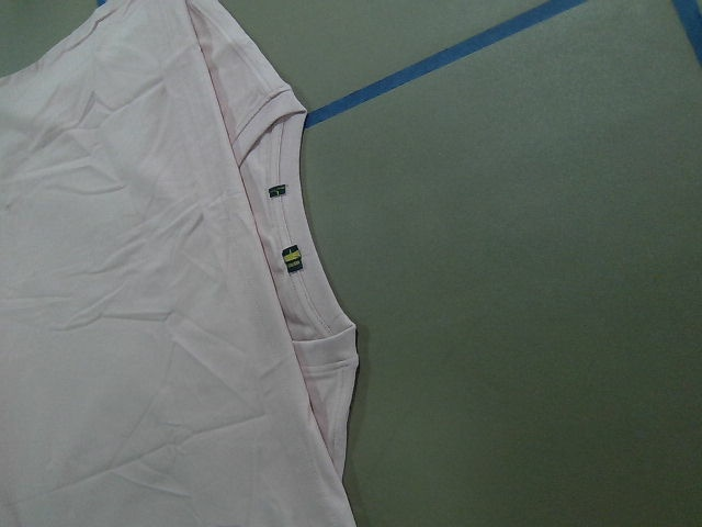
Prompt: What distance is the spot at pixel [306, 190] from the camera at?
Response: ~346 mm

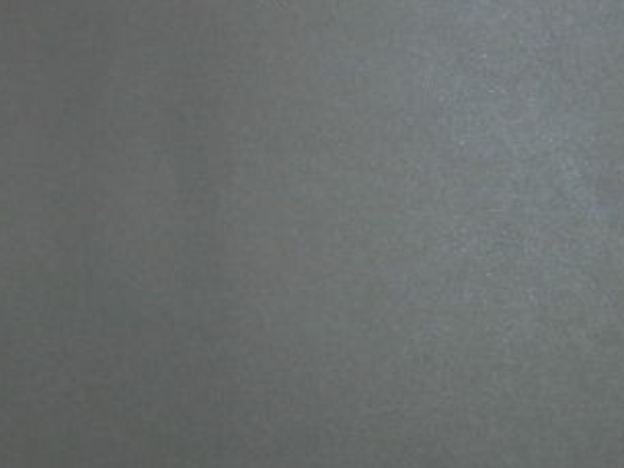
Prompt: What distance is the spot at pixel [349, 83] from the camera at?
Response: ~288 mm

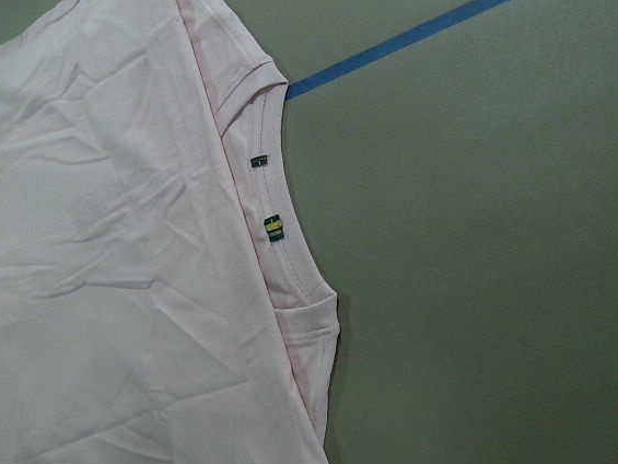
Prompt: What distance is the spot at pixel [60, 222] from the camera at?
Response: ~437 mm

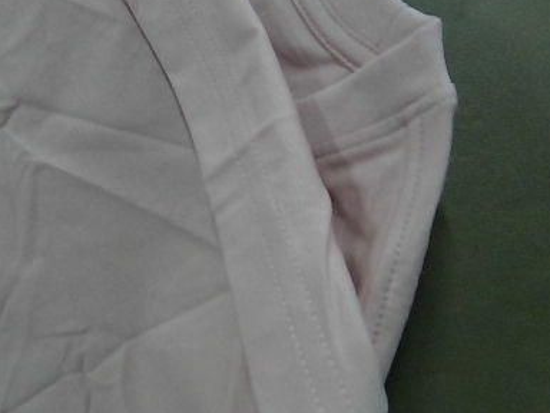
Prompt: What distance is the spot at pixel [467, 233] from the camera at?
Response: ~210 mm

